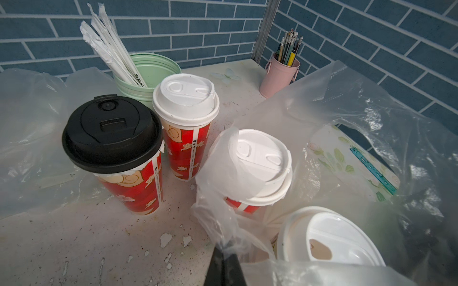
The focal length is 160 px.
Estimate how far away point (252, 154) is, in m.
0.15
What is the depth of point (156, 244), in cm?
26.1
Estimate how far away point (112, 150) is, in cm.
13.9
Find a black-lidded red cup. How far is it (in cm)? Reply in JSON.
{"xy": [112, 136], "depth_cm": 14.3}
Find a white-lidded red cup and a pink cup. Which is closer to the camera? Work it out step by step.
White-lidded red cup: pixel (185, 96), depth ≈ 19.6 cm
Pink cup: pixel (282, 74), depth ≈ 51.2 cm
Depths: 19.6 < 51.2
Answer: white-lidded red cup
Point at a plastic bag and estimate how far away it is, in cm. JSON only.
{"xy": [42, 180], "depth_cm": 27.7}
